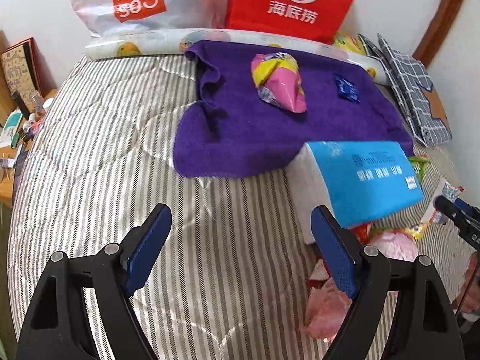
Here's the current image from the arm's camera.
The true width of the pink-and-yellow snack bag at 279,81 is 6.0cm.
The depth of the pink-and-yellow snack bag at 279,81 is 23.6cm.
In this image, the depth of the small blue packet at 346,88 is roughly 32.6cm.
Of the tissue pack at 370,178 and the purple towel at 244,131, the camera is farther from the purple towel.
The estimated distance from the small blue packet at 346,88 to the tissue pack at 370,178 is 21.8cm.
